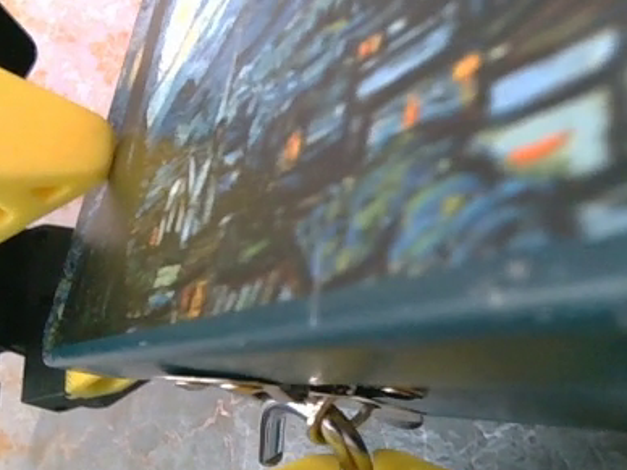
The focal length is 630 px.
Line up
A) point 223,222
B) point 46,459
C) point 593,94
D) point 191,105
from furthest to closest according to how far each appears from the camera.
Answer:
point 46,459
point 191,105
point 223,222
point 593,94

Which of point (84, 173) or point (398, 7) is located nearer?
point (398, 7)

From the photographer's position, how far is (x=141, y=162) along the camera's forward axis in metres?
0.108

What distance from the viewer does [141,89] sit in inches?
5.05

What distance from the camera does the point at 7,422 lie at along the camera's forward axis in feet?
2.209

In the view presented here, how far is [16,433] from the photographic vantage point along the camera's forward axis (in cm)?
67.8

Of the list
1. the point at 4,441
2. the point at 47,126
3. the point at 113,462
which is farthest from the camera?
the point at 4,441

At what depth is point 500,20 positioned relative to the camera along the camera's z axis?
3.9cm

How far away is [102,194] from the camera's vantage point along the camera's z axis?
133mm

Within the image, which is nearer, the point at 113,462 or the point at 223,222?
the point at 223,222

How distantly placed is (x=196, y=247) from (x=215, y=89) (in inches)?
0.89

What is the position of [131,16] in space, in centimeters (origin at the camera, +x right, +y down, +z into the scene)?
(-19.5, -23.5, 69.5)

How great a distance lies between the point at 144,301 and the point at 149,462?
0.237 m

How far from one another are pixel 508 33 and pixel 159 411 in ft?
0.970

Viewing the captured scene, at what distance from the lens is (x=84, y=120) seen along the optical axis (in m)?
0.135

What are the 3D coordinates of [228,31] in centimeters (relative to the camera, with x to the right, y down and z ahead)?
(-1.1, -2.7, 8.4)

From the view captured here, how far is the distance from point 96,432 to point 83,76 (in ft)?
1.356

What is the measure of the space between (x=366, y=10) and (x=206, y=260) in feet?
0.101

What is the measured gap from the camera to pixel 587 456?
0.100 m

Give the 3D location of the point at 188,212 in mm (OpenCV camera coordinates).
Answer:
(-15, -3, 78)

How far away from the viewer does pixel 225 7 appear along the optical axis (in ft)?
0.291

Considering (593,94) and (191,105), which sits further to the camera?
(191,105)
